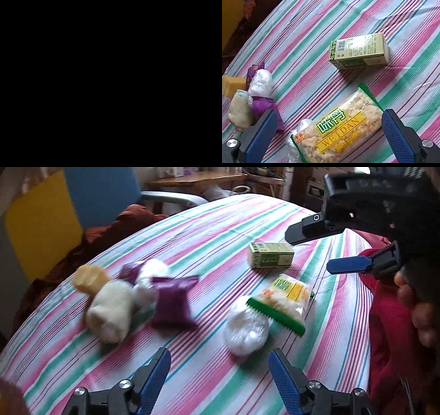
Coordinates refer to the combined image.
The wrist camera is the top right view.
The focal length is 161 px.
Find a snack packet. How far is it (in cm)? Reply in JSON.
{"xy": [340, 134], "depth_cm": 15.0}
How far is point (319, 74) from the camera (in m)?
0.243
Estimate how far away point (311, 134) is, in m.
0.153
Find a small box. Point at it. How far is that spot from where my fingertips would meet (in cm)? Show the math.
Where the fingertips would meet: at (330, 110), depth ≈ 12.9 cm
Small box: at (359, 51), depth ≈ 18.5 cm
Ahead = object depth - fingertip depth = 18.5 - 12.9 = 5.6 cm
Right of the fingertips ≈ 3.4 cm
Down from the fingertips ≈ -5.4 cm
Distance = sqrt(ahead^2 + right^2 + down^2) = sqrt(5.6^2 + 3.4^2 + (-5.4)^2) = 8.5 cm
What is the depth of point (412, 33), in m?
0.189
